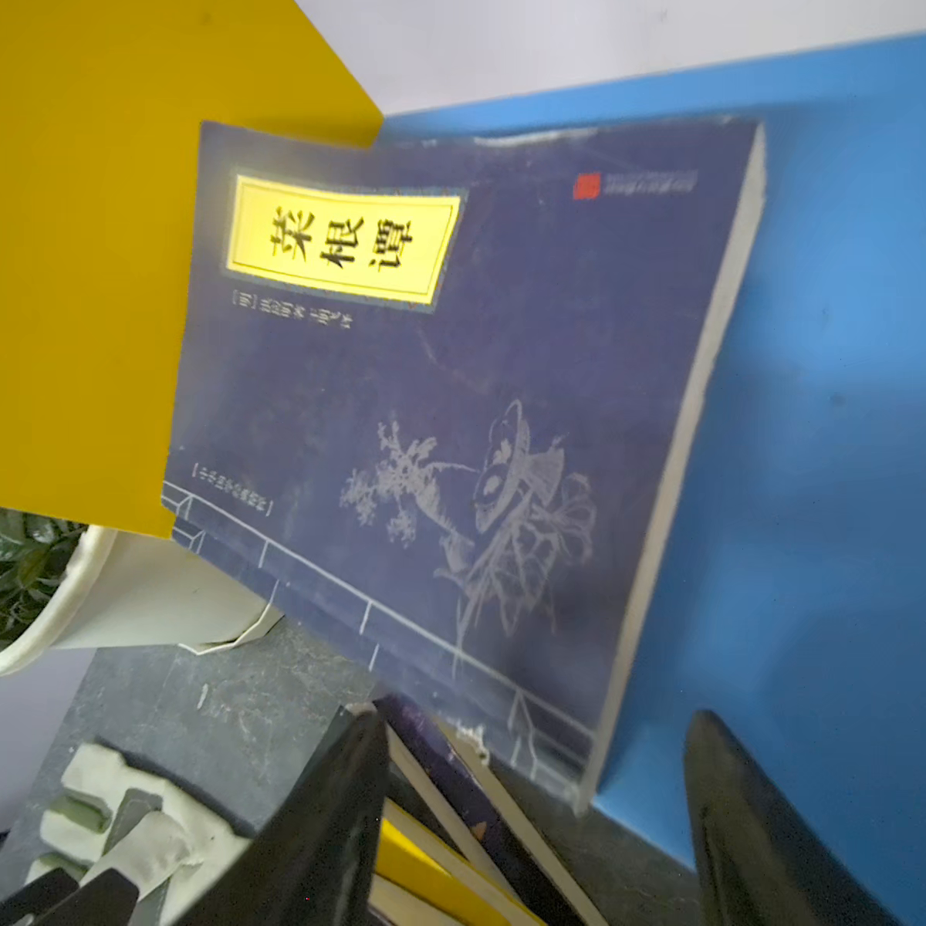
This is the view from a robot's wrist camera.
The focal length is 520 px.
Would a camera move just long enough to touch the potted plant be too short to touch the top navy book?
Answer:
no
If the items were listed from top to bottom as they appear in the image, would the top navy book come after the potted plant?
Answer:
no
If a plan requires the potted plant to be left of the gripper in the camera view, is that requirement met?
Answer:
yes
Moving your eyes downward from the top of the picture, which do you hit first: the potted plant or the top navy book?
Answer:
the top navy book
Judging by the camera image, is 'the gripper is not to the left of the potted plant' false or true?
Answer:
true
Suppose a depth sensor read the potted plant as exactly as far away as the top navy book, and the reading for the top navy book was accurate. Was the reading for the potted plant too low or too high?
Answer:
too low
